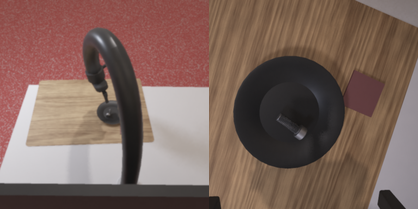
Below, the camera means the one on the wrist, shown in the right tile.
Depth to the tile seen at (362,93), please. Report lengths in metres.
0.280
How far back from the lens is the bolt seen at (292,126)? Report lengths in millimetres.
236
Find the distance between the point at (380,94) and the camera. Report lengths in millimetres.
289
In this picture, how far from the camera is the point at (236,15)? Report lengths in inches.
8.6
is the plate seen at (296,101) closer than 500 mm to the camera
yes
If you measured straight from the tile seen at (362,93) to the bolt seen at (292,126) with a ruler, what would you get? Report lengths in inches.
4.6
